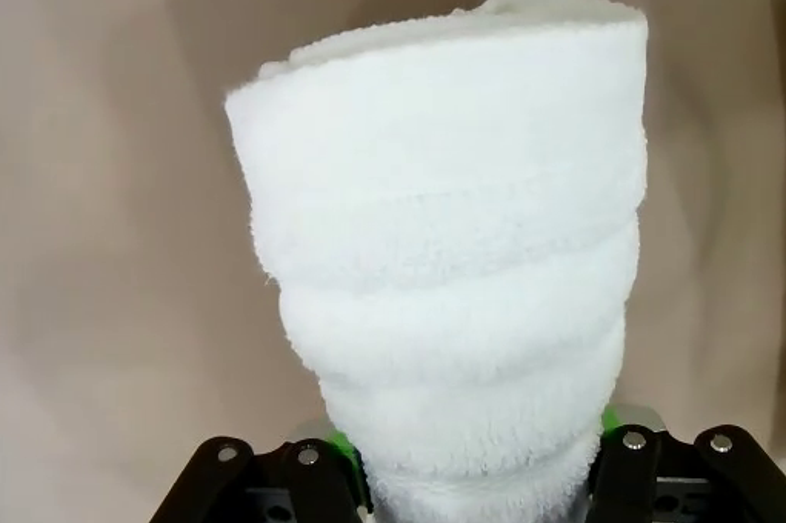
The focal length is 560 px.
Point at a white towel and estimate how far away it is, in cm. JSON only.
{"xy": [446, 276], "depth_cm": 8.1}
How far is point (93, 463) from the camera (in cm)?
16.6
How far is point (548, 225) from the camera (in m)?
0.08
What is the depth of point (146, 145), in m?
0.14
